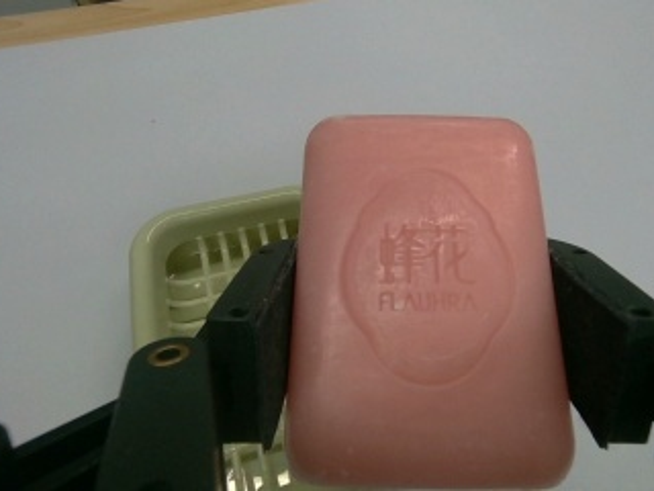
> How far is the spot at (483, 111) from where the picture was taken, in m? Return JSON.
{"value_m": 0.264}
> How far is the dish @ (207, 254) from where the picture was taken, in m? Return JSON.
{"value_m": 0.195}
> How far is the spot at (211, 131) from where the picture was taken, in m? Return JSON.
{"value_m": 0.254}
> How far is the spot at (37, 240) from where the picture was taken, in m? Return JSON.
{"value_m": 0.218}
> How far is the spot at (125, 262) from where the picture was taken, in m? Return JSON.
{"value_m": 0.212}
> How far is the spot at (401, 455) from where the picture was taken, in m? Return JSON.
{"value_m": 0.067}
